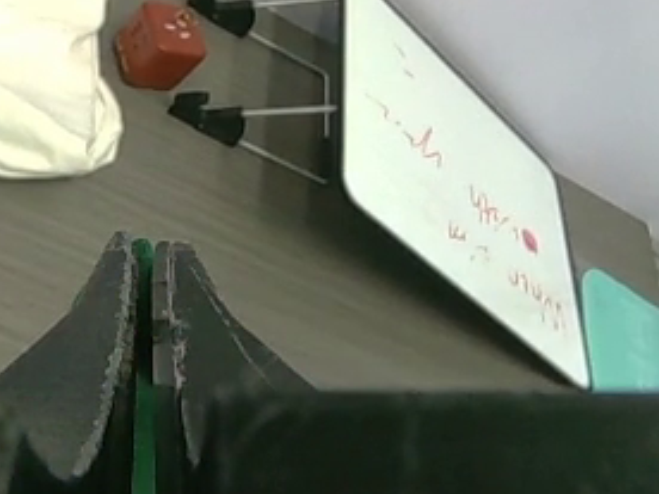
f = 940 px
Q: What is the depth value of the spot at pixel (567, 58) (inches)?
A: Roughly 41.2 in
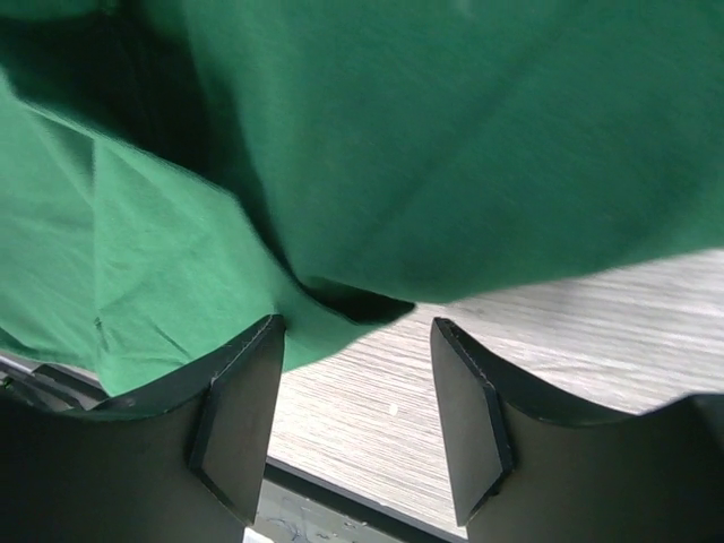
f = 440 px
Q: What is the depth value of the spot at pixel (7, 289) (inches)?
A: Roughly 13.7 in
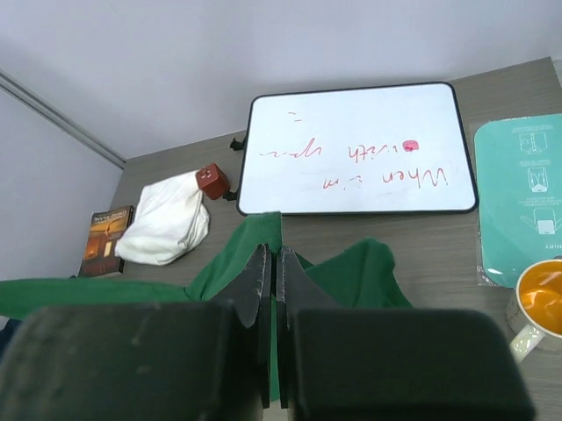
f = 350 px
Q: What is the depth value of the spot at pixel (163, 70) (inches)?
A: Roughly 29.4 in
